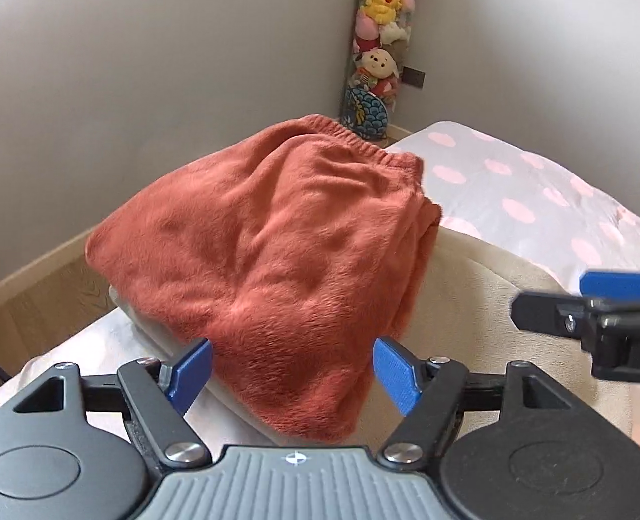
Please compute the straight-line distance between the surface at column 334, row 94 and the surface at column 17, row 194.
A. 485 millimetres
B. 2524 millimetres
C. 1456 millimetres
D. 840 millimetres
C. 1456 millimetres
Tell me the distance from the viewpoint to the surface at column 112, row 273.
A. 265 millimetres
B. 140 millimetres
A. 265 millimetres
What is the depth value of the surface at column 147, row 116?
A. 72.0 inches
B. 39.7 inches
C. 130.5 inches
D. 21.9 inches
B. 39.7 inches
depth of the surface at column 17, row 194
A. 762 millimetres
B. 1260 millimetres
A. 762 millimetres
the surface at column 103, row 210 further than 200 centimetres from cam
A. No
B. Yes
A. No
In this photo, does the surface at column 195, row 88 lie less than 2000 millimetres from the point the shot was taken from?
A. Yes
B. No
A. Yes
